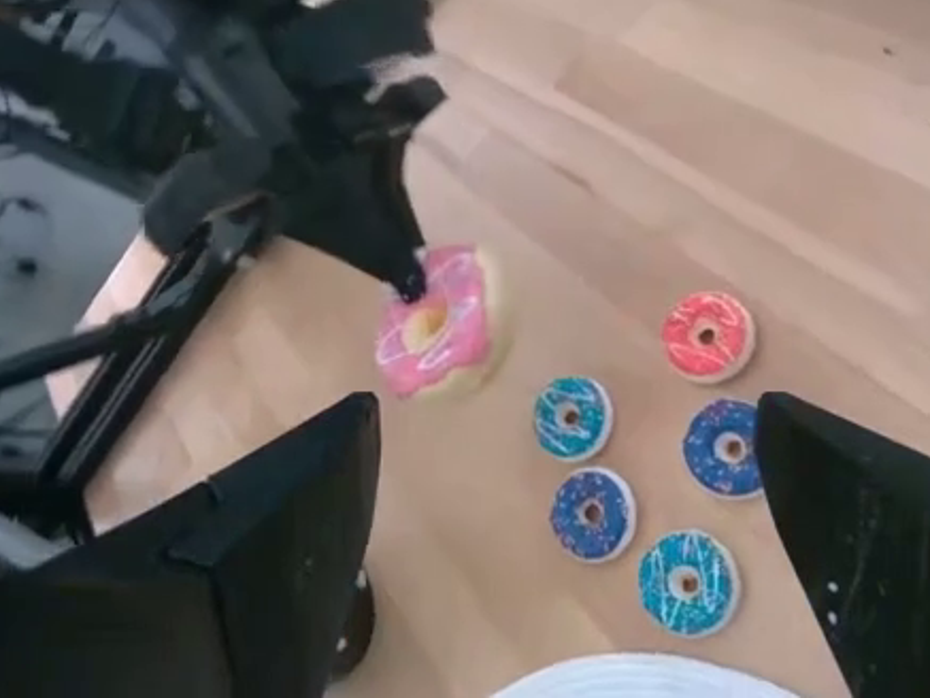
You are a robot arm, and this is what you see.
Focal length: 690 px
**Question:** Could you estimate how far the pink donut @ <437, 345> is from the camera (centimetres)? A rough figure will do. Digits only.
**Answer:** 31

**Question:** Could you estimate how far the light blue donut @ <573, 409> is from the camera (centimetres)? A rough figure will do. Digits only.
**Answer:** 40

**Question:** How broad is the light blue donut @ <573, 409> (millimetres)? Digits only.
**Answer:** 46

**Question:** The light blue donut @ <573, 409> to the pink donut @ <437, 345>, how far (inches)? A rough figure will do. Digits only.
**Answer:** 5

